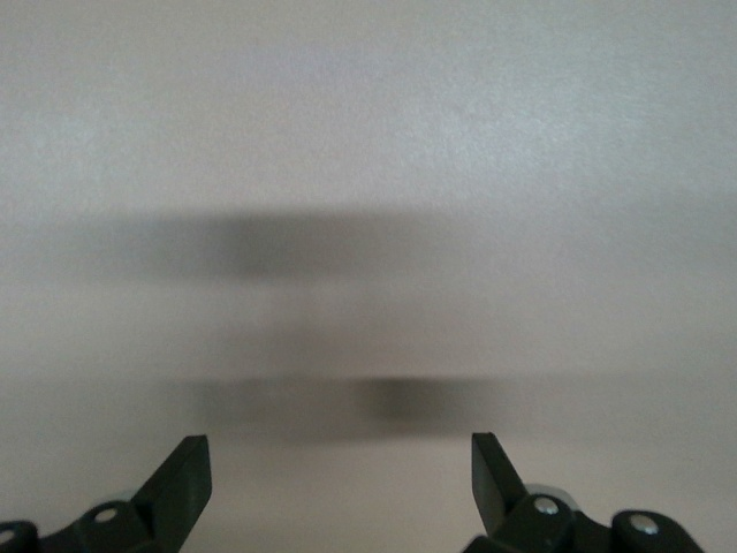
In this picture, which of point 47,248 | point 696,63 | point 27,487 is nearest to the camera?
point 696,63

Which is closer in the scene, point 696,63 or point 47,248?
point 696,63

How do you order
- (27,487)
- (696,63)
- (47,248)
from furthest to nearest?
1. (27,487)
2. (47,248)
3. (696,63)

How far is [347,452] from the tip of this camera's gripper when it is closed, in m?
0.042

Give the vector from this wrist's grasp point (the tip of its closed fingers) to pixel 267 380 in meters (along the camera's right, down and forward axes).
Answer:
(-0.035, -0.015, 0.033)

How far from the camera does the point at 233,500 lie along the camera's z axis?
210mm

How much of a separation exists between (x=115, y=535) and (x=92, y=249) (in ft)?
0.434

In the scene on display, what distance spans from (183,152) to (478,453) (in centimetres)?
15.6

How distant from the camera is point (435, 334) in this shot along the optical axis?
18.7 cm

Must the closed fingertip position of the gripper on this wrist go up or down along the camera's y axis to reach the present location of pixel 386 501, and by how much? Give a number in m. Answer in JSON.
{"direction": "down", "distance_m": 0.044}

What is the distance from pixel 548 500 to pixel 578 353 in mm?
94

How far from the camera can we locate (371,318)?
187 millimetres

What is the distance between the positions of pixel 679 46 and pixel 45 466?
325 millimetres

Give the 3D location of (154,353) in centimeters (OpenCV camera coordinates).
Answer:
(-9.7, 3.3, 19.8)

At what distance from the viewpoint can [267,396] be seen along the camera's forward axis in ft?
0.650

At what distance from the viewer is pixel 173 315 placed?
0.193m

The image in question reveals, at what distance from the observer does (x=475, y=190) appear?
17.4 cm

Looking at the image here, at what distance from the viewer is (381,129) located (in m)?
0.171

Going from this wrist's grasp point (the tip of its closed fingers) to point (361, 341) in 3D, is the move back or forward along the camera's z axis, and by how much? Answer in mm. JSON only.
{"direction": "forward", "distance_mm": 26}

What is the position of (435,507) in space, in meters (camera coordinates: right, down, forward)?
(0.030, 0.106, 0.204)

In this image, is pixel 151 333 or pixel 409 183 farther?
pixel 151 333

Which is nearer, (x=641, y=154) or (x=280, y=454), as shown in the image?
(x=641, y=154)

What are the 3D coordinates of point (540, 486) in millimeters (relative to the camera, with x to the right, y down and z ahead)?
(76, 93, 198)

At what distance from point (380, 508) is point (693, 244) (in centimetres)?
17.4

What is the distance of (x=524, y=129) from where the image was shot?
0.169m

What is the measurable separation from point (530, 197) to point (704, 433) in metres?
0.127

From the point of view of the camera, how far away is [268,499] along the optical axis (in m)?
0.209
